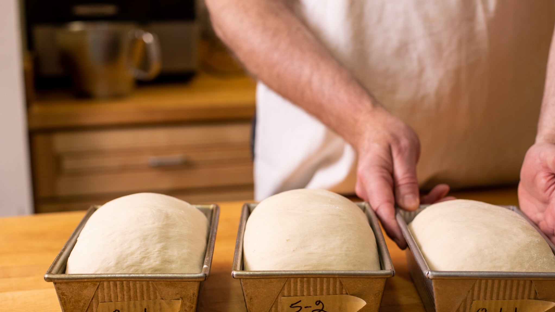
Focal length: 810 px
Operator: I wonder if pixel (265, 34) is further away from the camera than the bread dough at (479, 239). Answer yes or no.
Robot: yes
Operator: Tell me the distance from the viewpoint to the metal loaf pan at (490, 295).
Robot: ~24.8 inches
Operator: What's the distance from my viewpoint to pixel (388, 63)?
Robot: ~38.6 inches
Operator: which is deeper pixel (477, 279) or pixel (423, 57)
Robot: pixel (423, 57)
